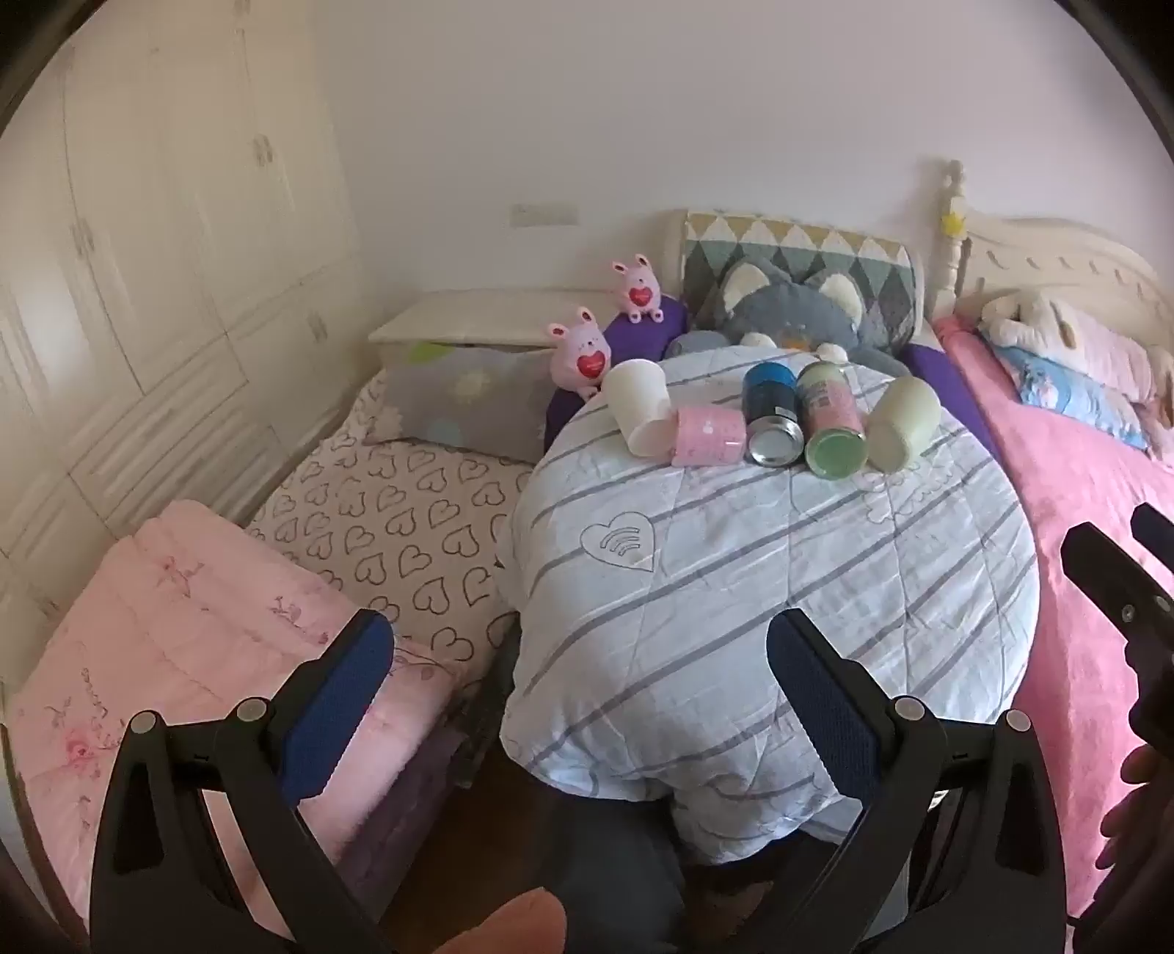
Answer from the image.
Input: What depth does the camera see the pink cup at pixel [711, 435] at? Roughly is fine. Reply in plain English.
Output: From the viewpoint of this photo, the pink cup at pixel [711, 435] is 40cm away.
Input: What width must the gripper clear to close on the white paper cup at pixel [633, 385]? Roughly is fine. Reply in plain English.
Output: In reality, the white paper cup at pixel [633, 385] is 6cm wide.
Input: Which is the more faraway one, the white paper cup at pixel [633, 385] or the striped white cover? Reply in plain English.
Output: Of the white paper cup at pixel [633, 385] and the striped white cover, the one sitting further away is the white paper cup.
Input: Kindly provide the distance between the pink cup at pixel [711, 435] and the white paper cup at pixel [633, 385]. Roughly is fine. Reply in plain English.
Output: Between the pink cup at pixel [711, 435] and the white paper cup at pixel [633, 385], the distance is 10cm.
